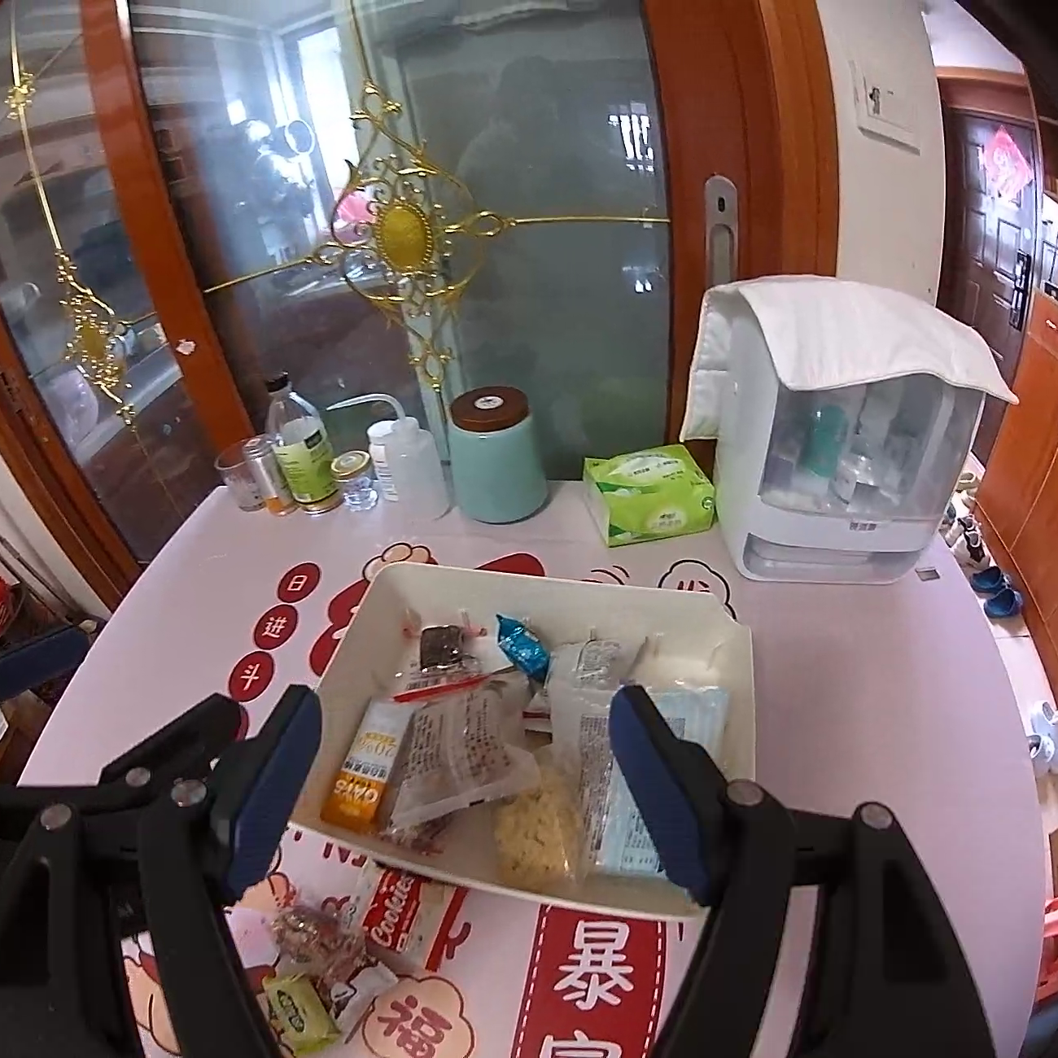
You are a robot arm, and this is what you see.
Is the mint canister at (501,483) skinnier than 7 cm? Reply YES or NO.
NO

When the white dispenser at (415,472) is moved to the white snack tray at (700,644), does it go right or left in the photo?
right

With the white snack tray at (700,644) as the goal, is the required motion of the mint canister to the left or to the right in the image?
right

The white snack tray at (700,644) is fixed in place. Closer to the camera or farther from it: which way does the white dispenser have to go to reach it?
closer

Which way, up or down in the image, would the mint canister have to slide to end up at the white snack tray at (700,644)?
down

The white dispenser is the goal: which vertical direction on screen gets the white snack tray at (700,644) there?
up

